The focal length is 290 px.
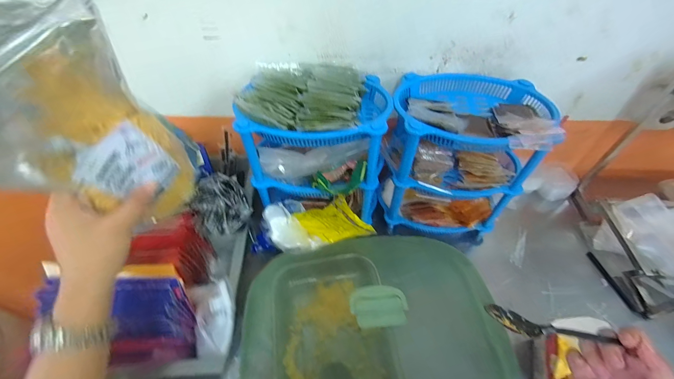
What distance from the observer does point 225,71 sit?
24.32 inches

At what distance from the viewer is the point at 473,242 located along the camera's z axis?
736 mm

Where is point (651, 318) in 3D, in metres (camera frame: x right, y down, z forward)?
(0.637, 0.261, 0.587)

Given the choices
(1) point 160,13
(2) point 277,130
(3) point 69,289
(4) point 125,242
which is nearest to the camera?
(3) point 69,289

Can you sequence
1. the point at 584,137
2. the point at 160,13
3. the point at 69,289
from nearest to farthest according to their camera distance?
the point at 69,289
the point at 160,13
the point at 584,137

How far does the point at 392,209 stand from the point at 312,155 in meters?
0.254

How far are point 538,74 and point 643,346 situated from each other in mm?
533

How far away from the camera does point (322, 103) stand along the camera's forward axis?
50.3 centimetres

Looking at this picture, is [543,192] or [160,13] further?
[543,192]

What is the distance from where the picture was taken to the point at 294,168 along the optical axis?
571mm

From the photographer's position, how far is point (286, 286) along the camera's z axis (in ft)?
2.004

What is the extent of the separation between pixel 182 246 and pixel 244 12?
1.432ft

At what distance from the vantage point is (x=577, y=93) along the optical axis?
651mm

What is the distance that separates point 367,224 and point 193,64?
50.9 cm

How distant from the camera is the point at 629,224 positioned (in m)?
0.704

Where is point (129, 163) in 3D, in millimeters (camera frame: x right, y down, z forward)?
(-191, -24, 268)

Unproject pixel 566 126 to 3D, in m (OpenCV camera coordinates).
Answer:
(0.589, -0.162, 0.745)

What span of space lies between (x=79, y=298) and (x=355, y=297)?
0.327m

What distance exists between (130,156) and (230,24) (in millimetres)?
394

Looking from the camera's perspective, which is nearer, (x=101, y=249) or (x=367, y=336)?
(x=101, y=249)

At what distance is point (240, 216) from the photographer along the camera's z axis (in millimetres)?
543

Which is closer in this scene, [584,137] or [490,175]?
[490,175]

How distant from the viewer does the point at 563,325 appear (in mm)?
493
